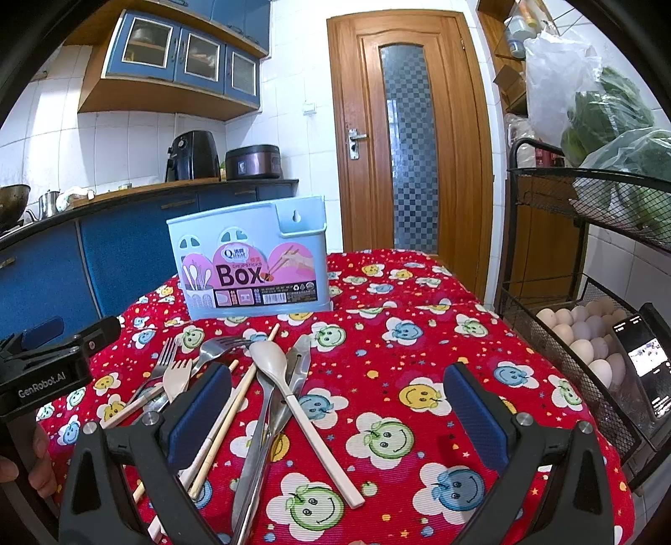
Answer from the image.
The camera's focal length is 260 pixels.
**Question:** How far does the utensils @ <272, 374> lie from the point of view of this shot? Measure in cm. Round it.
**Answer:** From the viewpoint of this photo, the utensils @ <272, 374> is 18 cm away.

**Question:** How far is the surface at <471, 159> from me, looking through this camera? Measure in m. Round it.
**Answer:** The surface at <471, 159> has a depth from the camera of 1.11 m.

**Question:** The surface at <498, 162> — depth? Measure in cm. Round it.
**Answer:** The surface at <498, 162> lies at roughly 106 cm from the camera.

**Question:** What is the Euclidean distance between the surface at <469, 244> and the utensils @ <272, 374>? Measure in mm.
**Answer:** Going straight from the surface at <469, 244> to the utensils @ <272, 374> covers 1393 mm.

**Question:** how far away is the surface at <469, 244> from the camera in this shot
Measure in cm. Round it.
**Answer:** The surface at <469, 244> has a depth from the camera of 128 cm.

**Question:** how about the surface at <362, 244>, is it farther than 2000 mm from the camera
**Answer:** No.

